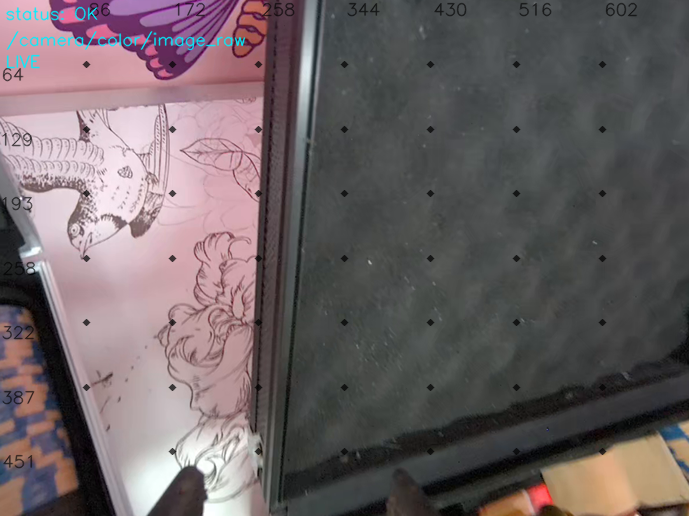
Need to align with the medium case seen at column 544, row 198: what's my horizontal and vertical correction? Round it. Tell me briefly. Slide 4 inches to the right and 2 inches up.
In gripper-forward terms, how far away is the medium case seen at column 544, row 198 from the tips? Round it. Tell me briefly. I'd say 3 inches.
